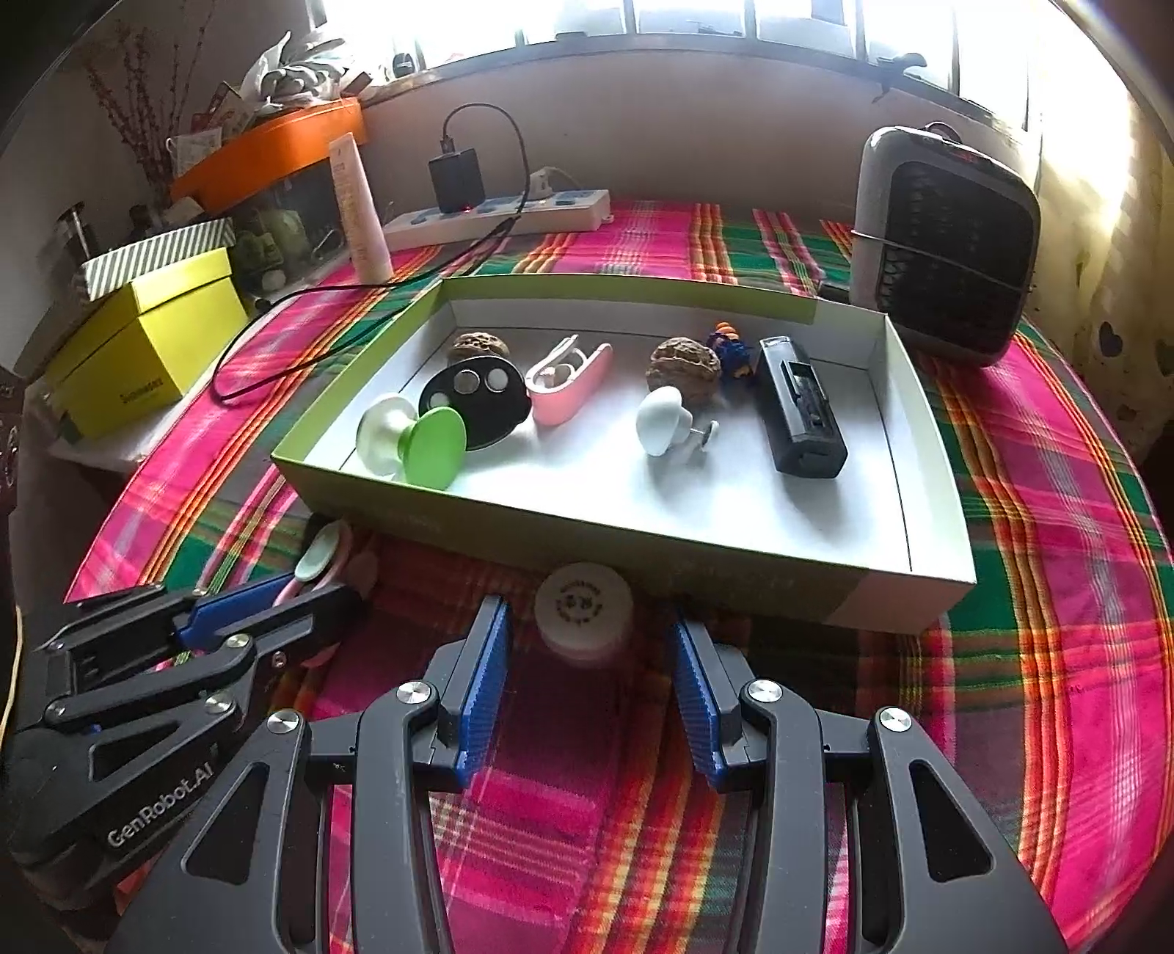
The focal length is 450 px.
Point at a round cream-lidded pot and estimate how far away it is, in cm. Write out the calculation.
Position in the image: (584, 613)
Edge pixels: (583, 562), (583, 666)
Apparent size = 666 - 562 = 104 px
True size: about 2.9 cm
Depth = focal length * true size / apparent size = 450 * 2.9 / 104 = 12.5 cm
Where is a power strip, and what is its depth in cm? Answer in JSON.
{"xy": [500, 210], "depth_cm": 37.2}
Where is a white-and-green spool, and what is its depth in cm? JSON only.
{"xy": [415, 441], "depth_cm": 14.6}
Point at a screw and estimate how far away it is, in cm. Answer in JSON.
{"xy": [665, 423], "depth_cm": 15.5}
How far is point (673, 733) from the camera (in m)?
0.108
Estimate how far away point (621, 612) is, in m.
0.114
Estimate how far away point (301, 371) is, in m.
0.259
